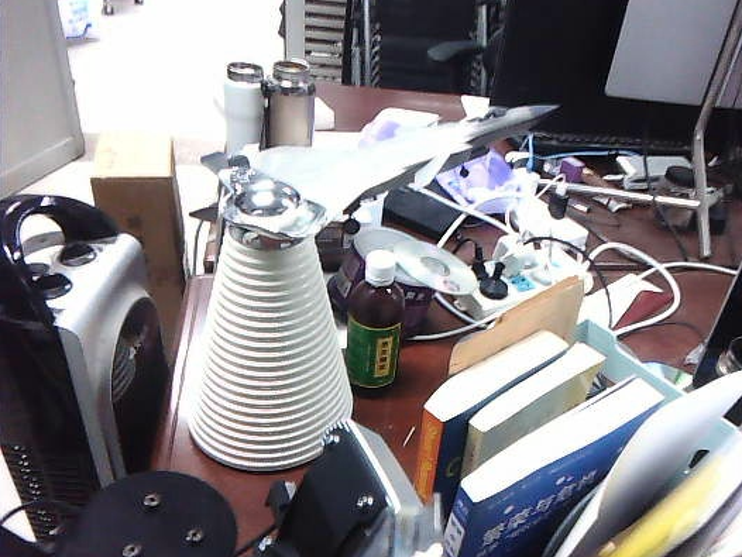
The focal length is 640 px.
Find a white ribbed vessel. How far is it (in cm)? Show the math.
Location: (275, 385)
Edges: (207, 342), (343, 365)
Size in the image = √((343 − 207)² + (365 − 342)²) = 138 px
Real size ≈ 13.3 cm
Distance from the camera = focal length × real size / size in the image = 640 × 13.3 / 138 = 61.7 cm
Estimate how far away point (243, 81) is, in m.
0.947
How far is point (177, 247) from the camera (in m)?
1.006
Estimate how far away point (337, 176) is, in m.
0.718
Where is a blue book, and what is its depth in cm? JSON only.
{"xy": [511, 505], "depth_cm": 40.2}
